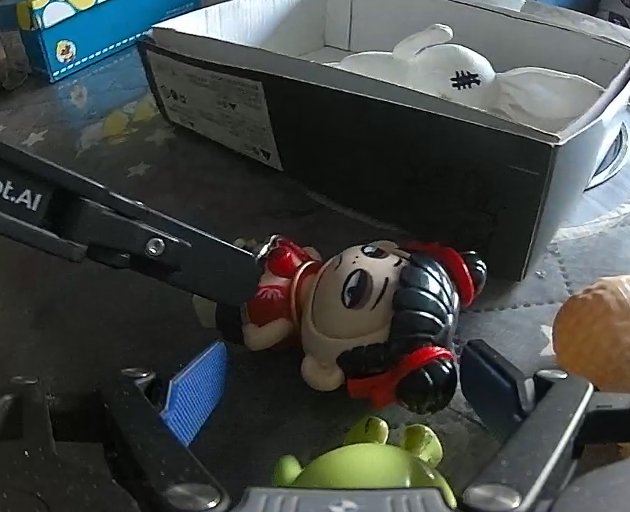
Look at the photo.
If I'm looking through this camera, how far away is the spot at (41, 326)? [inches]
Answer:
It's about 8.9 inches away.
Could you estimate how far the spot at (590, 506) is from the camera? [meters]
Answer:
Close to 0.051 meters.
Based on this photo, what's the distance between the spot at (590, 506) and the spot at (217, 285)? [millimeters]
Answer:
The distance is about 129 millimeters.
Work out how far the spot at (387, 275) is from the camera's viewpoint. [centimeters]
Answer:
Approximately 14.9 centimeters.
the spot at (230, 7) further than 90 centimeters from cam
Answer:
No.
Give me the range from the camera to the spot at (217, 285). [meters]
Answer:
Maybe 0.161 meters.
